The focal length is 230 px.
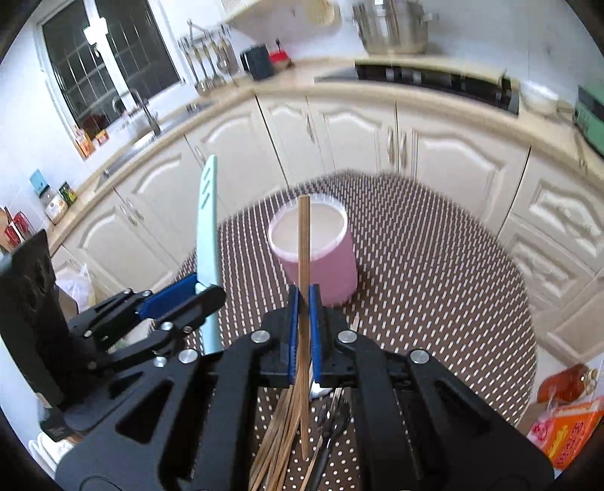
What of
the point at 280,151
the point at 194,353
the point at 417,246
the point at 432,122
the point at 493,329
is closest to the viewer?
the point at 194,353

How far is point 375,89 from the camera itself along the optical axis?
0.584m

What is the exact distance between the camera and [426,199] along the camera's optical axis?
0.353 metres

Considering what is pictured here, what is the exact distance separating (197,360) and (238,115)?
1.245 meters

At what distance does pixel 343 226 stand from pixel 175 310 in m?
0.156

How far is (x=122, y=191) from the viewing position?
2.761ft

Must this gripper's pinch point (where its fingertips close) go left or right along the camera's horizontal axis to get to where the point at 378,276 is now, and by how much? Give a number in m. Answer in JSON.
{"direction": "right", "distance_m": 0.097}

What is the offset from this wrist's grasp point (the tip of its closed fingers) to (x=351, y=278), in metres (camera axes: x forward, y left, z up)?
(0.130, -0.054, -0.014)

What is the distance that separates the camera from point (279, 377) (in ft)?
0.213

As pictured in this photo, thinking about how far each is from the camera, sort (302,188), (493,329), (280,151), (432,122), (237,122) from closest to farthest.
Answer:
(493,329), (302,188), (432,122), (237,122), (280,151)

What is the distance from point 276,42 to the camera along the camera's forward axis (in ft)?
4.396

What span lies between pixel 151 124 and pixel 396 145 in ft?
4.552

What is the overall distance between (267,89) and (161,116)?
88.6 centimetres

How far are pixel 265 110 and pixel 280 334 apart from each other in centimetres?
125.0

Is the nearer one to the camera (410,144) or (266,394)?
(266,394)

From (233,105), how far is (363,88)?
718 millimetres

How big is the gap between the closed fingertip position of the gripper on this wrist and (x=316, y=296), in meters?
0.019

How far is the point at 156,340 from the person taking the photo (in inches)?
3.84

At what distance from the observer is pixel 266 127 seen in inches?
47.90

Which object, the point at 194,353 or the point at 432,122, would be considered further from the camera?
the point at 432,122

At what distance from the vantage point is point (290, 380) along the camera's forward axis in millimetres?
65

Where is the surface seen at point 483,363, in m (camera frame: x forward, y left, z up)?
(0.172, -0.204, -0.146)

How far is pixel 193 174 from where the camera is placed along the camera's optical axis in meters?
1.067

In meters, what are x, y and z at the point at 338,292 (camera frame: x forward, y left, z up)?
(0.256, -0.040, -0.067)

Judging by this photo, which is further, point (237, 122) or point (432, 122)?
point (237, 122)

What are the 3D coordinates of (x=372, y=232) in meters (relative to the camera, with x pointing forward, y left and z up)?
(0.339, -0.103, 0.002)

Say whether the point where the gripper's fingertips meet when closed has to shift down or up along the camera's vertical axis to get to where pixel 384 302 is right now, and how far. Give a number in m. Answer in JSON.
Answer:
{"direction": "down", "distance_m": 0.048}
